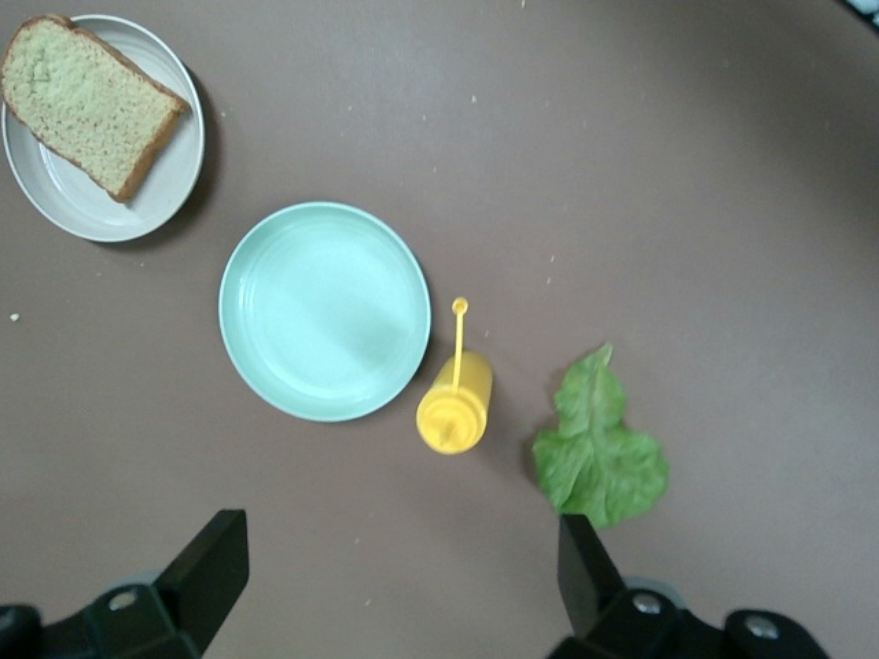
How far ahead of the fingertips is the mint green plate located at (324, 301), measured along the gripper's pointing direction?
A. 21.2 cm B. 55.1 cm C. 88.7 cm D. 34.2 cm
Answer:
D. 34.2 cm
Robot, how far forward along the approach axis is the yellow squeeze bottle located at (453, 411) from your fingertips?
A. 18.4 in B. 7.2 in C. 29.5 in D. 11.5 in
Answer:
B. 7.2 in
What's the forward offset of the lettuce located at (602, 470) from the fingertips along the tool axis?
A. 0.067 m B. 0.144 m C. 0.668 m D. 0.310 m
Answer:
D. 0.310 m
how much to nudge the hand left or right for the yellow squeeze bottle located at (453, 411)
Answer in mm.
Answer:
20 mm right
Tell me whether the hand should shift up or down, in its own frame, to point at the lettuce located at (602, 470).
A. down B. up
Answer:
A. down
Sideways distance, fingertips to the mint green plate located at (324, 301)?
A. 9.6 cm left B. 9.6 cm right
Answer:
A. 9.6 cm left
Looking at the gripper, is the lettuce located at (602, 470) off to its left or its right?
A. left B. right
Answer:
B. right
